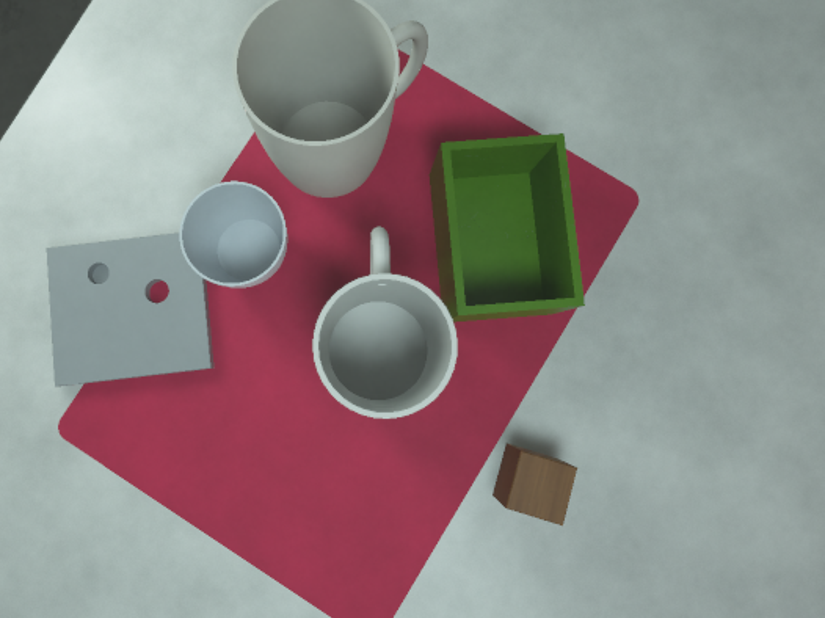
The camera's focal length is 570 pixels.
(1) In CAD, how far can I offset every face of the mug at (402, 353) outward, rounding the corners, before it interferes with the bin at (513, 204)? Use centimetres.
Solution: About 1.3 cm
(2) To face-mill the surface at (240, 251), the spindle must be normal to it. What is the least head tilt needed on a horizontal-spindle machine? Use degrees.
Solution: About 90 deg
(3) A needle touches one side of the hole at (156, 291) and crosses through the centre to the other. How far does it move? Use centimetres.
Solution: About 1.7 cm
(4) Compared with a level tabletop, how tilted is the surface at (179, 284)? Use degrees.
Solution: About 0 deg
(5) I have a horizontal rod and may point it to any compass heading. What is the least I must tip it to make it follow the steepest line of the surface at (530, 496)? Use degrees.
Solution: About 0 deg
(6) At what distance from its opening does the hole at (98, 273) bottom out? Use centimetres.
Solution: About 0.8 cm
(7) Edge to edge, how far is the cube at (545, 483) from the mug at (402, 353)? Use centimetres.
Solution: About 7.4 cm
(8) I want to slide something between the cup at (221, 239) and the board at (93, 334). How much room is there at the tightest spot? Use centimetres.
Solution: About 0.8 cm
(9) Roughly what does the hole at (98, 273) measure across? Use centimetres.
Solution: About 1.6 cm
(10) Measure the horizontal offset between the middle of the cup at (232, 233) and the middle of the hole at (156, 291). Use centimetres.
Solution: About 7.1 cm
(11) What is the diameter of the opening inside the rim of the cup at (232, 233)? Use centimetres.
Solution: About 6.5 cm
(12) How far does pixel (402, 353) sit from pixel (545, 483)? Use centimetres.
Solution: About 12.7 cm
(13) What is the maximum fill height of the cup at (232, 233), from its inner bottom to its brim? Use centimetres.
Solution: About 5.4 cm
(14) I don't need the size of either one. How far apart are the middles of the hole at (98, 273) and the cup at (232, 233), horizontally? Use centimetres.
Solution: About 10.9 cm
